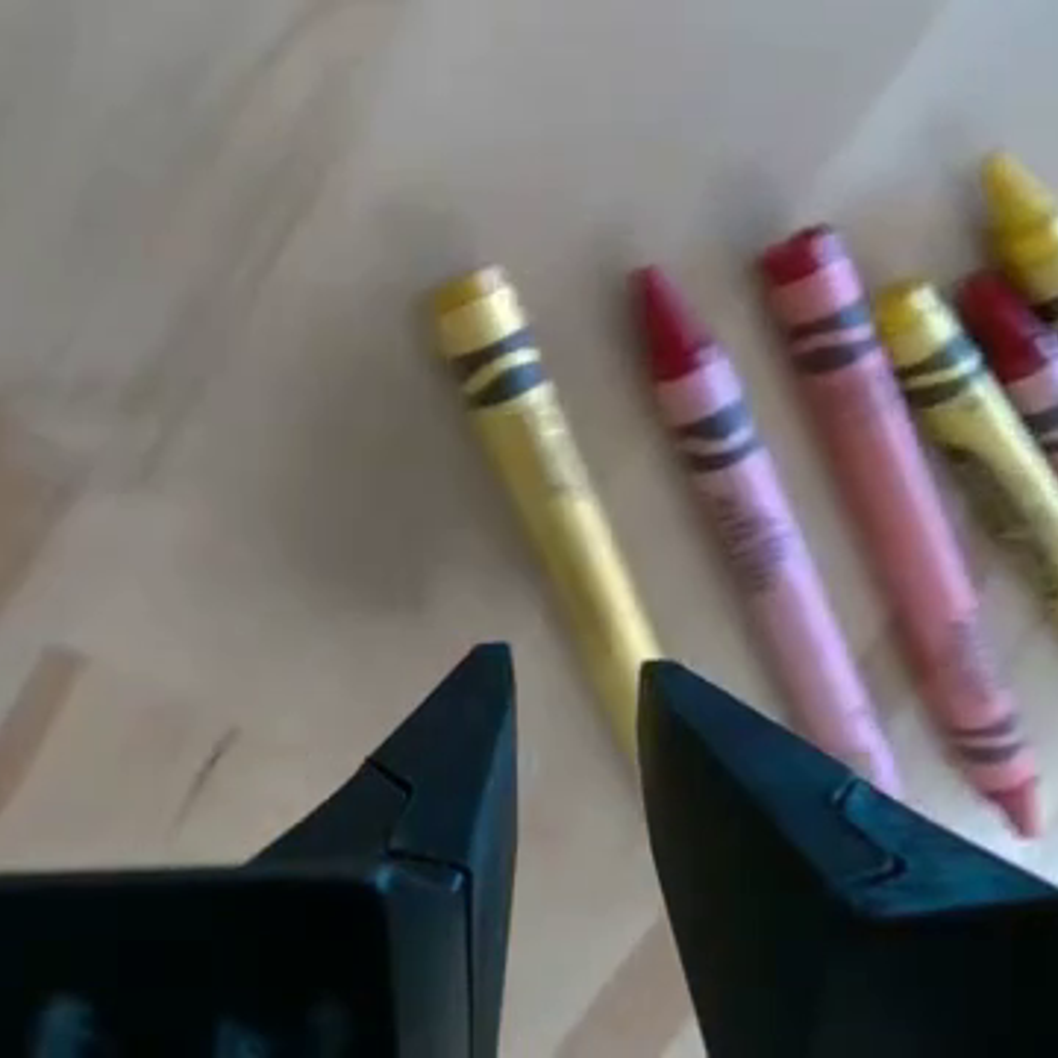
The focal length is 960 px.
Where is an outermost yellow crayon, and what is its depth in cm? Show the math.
Position in the image: (548, 483)
Edges: (522, 528), (597, 494)
Apparent size = sqrt((597 - 522)**2 + (528 - 494)**2) = 82 px
Physical size ~ 1.0 cm
Depth = focal length * physical size / apparent size = 960 * 1.0 / 82 = 11.7 cm
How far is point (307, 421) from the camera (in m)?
0.111
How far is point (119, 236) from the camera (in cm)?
10.2
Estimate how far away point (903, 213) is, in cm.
11.4
